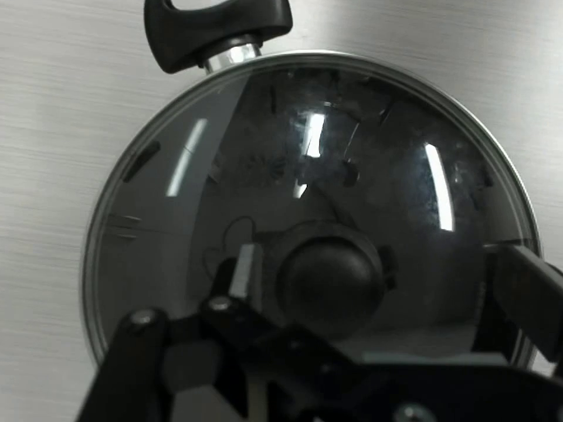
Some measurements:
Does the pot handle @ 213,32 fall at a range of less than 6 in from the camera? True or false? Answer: False
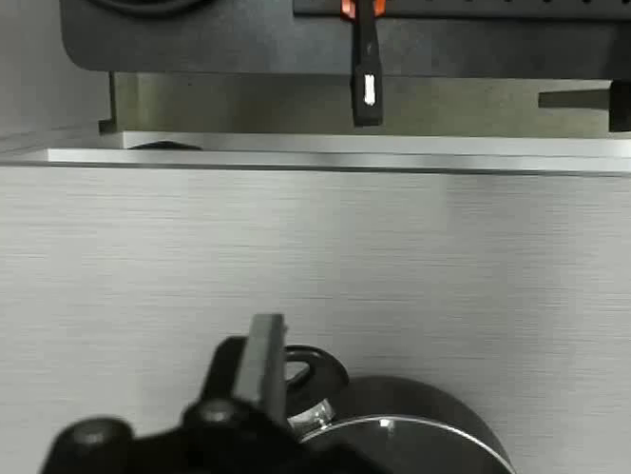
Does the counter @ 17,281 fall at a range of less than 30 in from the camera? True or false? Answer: True
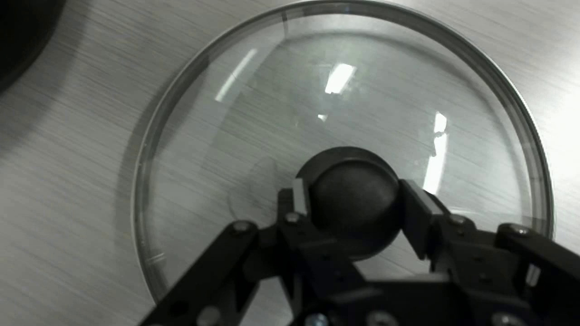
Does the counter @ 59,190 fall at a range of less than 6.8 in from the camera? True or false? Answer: False
